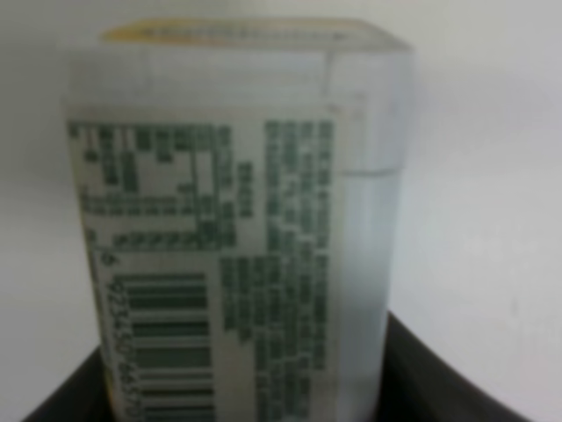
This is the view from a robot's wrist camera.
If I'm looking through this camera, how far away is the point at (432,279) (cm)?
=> About 17.3 centimeters.
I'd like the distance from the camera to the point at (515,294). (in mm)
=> About 174 millimeters.
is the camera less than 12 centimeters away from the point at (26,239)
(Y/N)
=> N.
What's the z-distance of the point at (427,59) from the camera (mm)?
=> About 150 millimeters.
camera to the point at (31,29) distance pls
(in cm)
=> About 14.7 centimeters.
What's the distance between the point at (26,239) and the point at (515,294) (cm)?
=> About 15.5 centimeters.
